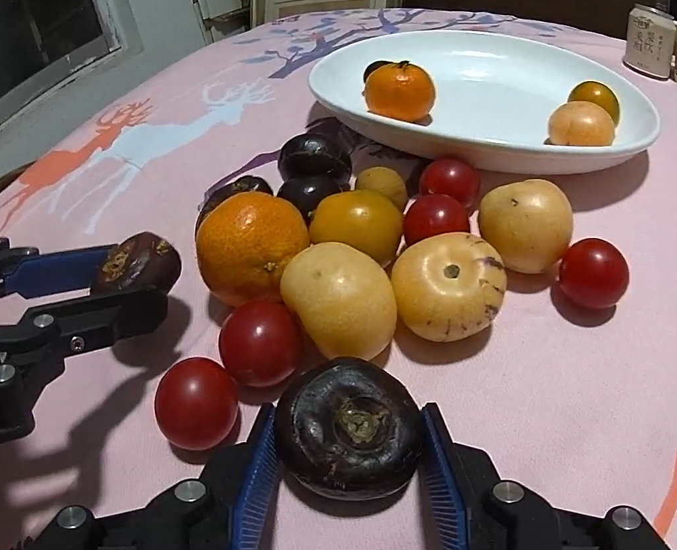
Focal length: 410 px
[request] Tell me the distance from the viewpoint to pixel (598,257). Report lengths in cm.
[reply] 13.3
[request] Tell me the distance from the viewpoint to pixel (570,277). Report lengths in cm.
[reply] 13.9
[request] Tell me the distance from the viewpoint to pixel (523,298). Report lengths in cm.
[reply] 15.6
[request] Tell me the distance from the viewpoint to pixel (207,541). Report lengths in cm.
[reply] 6.2
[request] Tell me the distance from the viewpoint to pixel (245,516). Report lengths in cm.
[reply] 7.1
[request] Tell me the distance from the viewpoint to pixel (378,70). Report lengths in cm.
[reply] 23.9
